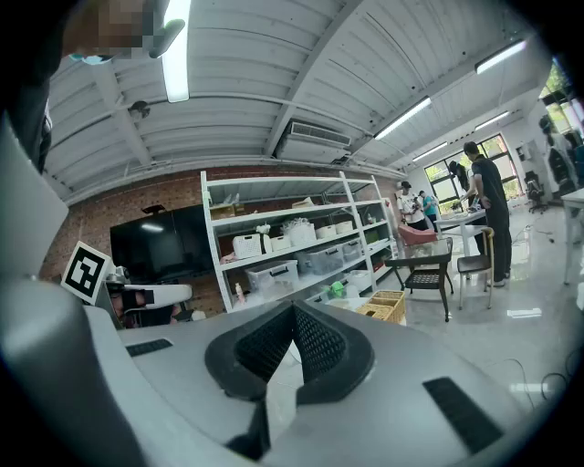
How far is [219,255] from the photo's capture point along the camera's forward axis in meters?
1.655

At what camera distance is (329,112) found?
175.0cm

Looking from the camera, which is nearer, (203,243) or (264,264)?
(203,243)

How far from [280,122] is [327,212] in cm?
153.7

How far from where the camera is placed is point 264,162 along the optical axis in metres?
2.197

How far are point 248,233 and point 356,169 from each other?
2.944 metres

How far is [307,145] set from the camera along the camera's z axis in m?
2.064

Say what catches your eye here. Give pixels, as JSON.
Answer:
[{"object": "dark screen", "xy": [159, 242]}, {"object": "rectangular wicker basket", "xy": [384, 306]}]

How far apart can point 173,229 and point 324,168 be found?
9.579 feet

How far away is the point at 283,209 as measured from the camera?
2.246 metres

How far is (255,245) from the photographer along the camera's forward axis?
1354 millimetres

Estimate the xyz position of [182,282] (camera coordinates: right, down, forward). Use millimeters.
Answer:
(-1428, 626, 1453)

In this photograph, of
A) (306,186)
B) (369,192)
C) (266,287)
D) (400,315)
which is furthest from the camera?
(369,192)

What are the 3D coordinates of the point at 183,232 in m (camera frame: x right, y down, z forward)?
(-1.142, -0.018, 1.235)

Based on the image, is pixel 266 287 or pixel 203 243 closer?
pixel 266 287

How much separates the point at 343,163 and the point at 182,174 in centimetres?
312.7

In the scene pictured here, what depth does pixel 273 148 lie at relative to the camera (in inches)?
83.46

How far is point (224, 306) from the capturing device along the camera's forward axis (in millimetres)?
1620
